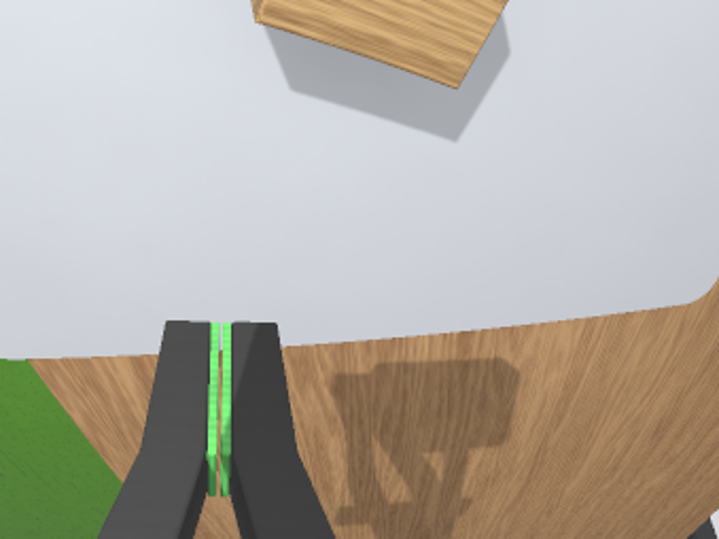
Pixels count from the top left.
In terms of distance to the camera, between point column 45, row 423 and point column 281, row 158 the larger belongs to point column 45, row 423.
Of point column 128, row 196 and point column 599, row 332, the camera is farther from point column 599, row 332.
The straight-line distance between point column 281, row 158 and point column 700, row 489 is 25 inches.
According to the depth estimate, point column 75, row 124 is 7 inches from the camera.
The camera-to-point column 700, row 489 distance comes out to 24 inches.
